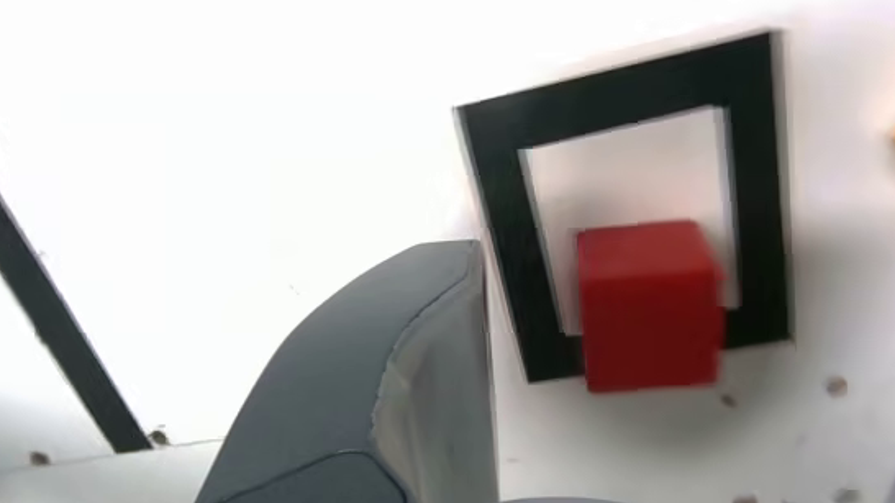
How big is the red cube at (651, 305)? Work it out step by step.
Real span ≈ 5.2 cm
Opposite edges: (646, 225), (657, 385)
Span in the image = √((657 - 646)² + (385 - 225)²) = 160 px
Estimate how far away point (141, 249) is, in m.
0.24
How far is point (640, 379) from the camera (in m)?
0.20
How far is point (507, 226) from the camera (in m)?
0.22
